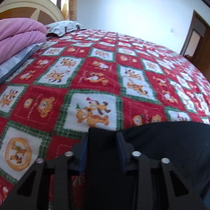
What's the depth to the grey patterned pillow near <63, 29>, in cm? It's roughly 50.9 cm from the lens.
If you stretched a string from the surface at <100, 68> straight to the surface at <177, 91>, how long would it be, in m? Estimated: 0.247 m.
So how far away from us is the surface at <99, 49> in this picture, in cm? I'd say 34.9 cm.
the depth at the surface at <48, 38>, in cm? I'd estimate 46.5 cm.
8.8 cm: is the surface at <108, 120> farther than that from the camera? yes
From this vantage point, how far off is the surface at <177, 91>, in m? Roughly 0.253 m from the viewpoint.
